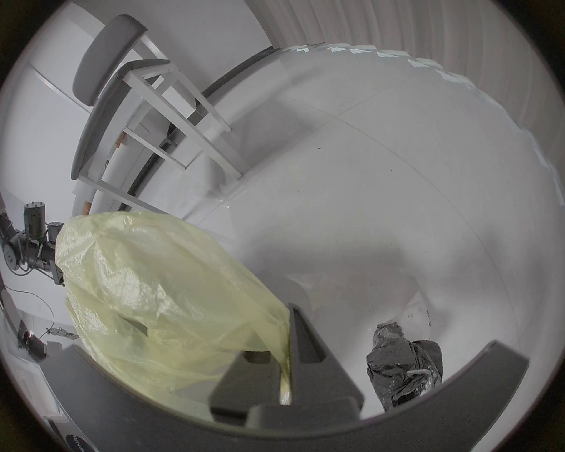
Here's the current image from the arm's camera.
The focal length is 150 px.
What's the depth to the surface at x=290, y=240? Answer in a sentence.
It's 332 mm away.
Given the surface at x=315, y=271 and the surface at x=309, y=191, return the one farther from the camera. Tell me briefly.
The surface at x=309, y=191, by depth.
How far does the surface at x=216, y=211 lie from the point of view of this shot? Tell me briefly.
Close to 476 mm.
Quick one: depth of the surface at x=329, y=292? Answer in a sentence.
That's 264 mm.
